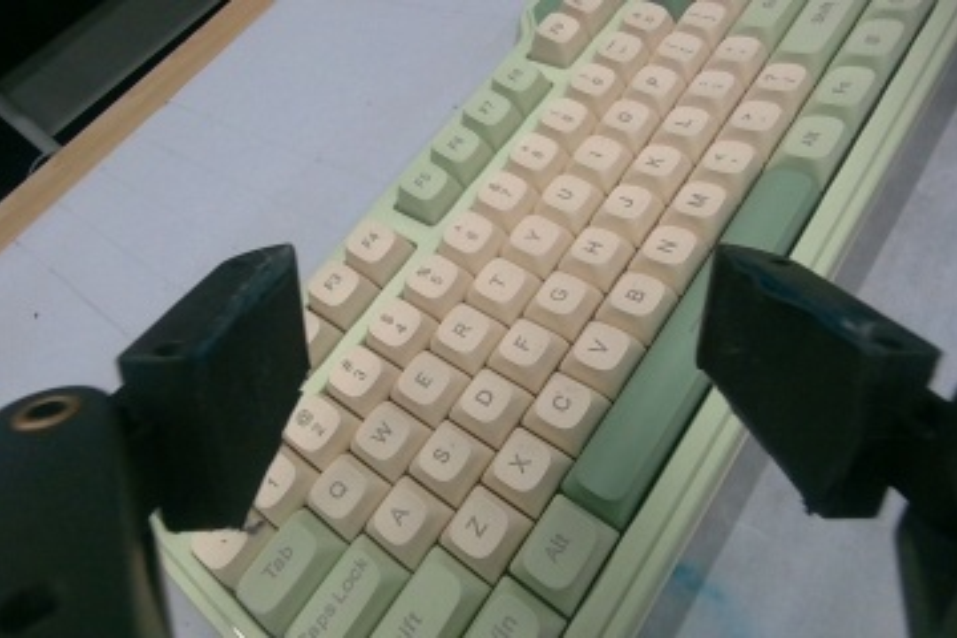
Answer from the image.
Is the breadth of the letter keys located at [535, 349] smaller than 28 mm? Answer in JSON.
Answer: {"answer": true}
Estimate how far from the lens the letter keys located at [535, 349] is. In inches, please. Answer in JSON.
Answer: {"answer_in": 6.4}
